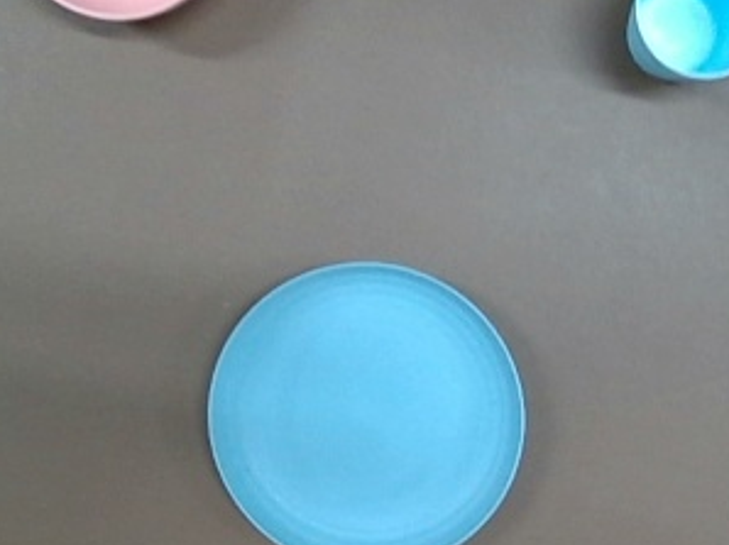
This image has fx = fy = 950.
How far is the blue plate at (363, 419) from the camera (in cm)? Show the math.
True span ≈ 20.4 cm
Opposite edges: (209, 417), (527, 417)
Span in pixels = 527 - 209 = 318 px
Distance = focal length × true span / span in pixels = 950 × 20.4 / 318 = 60.9 cm
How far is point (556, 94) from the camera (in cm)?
59.4
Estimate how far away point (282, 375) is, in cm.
61.6
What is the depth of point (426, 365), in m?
0.61
